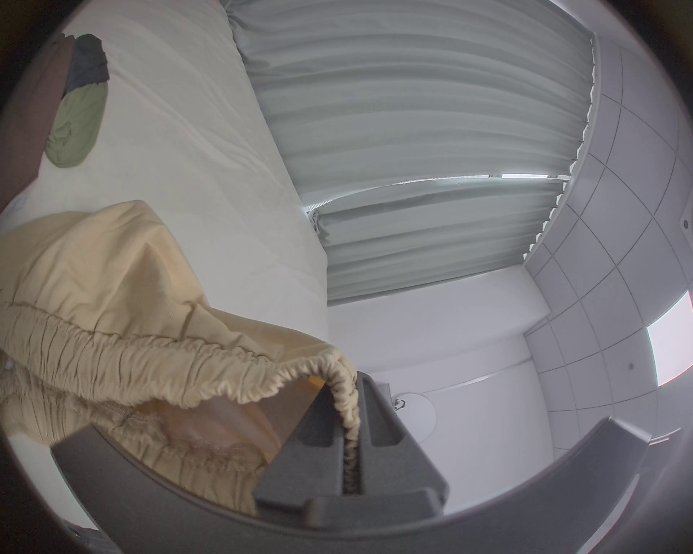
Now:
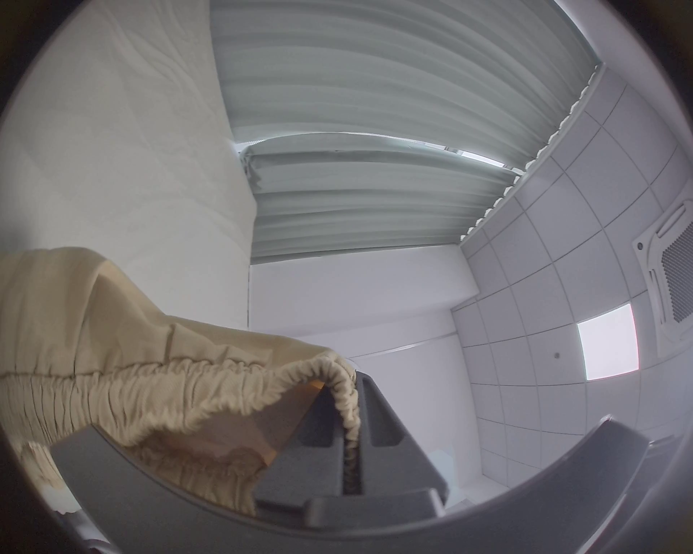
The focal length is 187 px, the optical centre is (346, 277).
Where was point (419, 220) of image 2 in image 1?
[479, 248]
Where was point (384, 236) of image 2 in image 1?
[446, 269]
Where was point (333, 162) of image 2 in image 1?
[392, 211]
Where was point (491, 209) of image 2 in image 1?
[547, 222]
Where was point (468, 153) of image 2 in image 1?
[510, 174]
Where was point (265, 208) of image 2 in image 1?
[334, 257]
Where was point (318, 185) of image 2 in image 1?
[380, 232]
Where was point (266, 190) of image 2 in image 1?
[334, 243]
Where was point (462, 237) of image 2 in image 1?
[525, 255]
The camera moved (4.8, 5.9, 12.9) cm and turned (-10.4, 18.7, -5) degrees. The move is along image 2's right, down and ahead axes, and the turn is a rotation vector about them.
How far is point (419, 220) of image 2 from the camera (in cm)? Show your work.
Same point in image 1: (479, 248)
Lens distortion: too large to triangulate
Estimated depth ≈ 190.3 cm
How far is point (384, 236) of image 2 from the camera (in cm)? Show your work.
Same point in image 1: (446, 269)
Lens distortion: too large to triangulate
Estimated depth ≈ 206.5 cm
